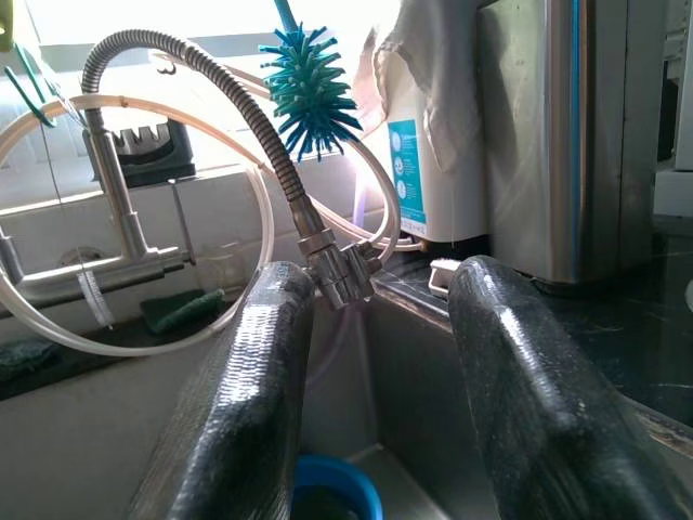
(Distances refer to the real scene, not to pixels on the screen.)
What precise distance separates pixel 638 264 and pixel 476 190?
142mm

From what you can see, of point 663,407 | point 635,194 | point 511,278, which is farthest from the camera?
point 635,194

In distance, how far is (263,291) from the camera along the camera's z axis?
0.08 m

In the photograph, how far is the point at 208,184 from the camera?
0.43 m

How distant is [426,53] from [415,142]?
0.08m

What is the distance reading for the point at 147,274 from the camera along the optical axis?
0.37m

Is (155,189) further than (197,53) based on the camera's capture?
Yes

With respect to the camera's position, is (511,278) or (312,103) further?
(312,103)

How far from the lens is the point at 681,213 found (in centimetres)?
47.6

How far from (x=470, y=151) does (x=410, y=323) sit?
0.513 feet

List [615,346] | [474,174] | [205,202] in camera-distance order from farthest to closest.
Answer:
[205,202] → [474,174] → [615,346]

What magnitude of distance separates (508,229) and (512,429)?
1.046 ft

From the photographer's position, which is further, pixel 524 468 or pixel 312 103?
pixel 312 103

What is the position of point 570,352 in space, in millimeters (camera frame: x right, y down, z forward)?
(33, 14, 63)

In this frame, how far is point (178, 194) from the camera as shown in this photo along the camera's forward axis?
40.9cm

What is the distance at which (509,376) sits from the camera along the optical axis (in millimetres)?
67

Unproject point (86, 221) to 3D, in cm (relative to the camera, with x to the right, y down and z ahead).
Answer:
(-24.3, -3.5, 39.2)

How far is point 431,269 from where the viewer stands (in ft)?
1.35

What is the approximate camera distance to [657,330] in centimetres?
26.7

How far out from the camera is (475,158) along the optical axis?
1.208ft

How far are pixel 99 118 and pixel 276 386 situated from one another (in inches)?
14.48

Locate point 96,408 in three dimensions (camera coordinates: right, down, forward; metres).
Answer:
(-0.219, 0.129, 0.367)
